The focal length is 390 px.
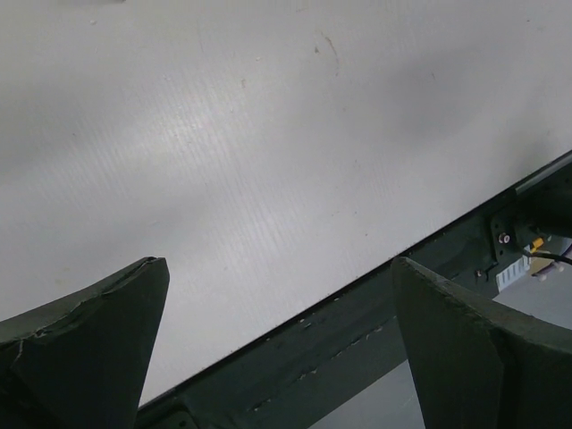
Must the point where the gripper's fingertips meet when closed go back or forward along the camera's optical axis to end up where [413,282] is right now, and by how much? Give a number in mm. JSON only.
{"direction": "back", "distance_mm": 24}

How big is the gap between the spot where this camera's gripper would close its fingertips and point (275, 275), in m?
0.235

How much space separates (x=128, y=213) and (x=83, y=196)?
35mm

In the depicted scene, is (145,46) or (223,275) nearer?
(145,46)

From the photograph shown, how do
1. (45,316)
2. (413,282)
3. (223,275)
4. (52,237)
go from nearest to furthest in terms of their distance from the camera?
(45,316) < (413,282) < (52,237) < (223,275)

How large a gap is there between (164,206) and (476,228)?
0.376 metres

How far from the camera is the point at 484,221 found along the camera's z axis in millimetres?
488

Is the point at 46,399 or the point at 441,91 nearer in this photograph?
the point at 46,399

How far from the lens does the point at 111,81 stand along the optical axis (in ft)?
0.961

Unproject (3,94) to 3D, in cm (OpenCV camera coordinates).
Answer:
(-19.8, -8.4, 26.7)

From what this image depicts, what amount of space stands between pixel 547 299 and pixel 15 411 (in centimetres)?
69.5

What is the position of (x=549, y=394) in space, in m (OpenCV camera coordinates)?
(0.042, 0.028, 0.061)

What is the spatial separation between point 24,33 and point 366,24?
0.286m

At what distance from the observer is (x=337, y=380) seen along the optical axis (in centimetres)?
43.7

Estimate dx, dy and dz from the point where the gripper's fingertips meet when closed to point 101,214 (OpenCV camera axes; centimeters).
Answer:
(-14.4, -2.0, 15.8)

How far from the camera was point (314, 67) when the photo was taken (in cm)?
35.8

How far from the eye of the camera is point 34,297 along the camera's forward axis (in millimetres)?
298

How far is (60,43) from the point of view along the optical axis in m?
0.275

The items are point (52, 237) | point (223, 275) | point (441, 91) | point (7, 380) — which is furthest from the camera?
point (441, 91)

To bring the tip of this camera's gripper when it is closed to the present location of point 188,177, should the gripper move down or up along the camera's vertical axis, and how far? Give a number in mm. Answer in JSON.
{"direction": "up", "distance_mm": 52}

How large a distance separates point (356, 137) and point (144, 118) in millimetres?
200

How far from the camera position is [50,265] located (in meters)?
0.298

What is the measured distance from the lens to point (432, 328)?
0.356ft

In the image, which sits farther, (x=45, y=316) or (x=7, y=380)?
(x=45, y=316)

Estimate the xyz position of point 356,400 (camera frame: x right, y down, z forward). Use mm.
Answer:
(83, 221, 456)

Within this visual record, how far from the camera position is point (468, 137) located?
451 mm

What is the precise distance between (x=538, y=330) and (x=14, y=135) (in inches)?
12.79
